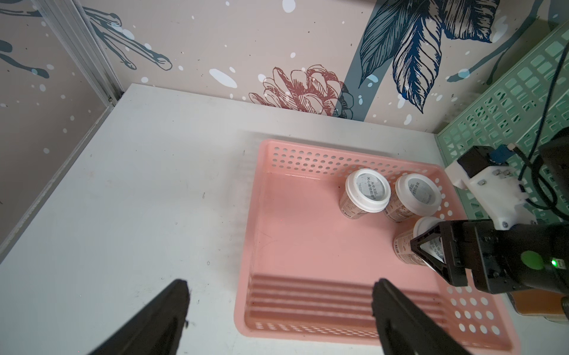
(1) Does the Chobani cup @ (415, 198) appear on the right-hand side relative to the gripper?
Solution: yep
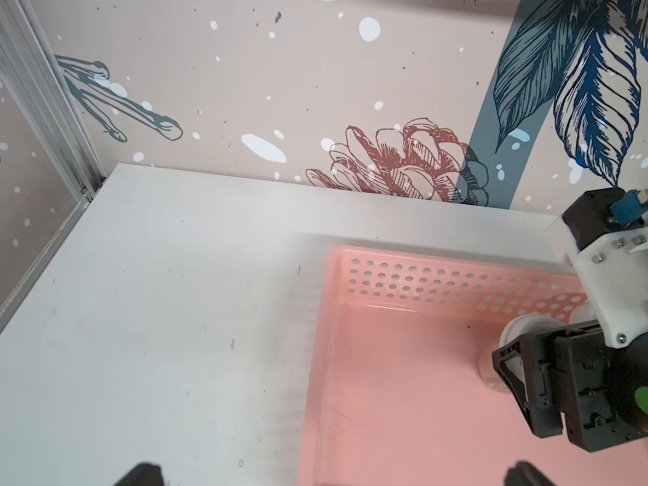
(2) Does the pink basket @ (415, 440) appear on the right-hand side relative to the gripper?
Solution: yep
